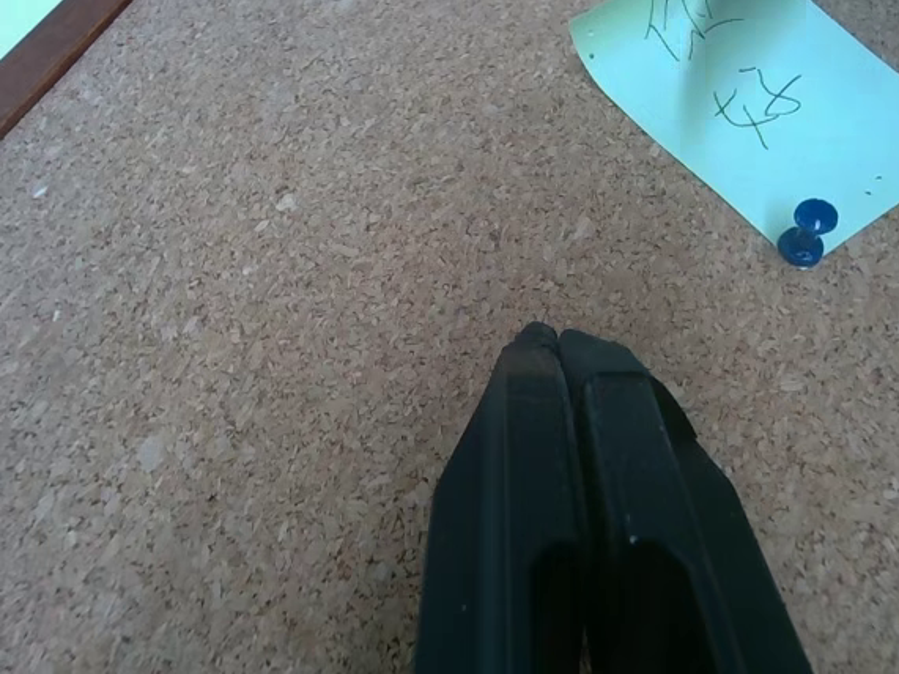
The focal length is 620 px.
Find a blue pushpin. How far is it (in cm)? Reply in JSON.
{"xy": [816, 216], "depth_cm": 11.0}
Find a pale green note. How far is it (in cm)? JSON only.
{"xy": [726, 63], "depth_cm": 13.9}
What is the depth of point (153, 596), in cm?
9.5
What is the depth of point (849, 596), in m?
0.086
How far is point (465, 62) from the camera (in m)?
0.147
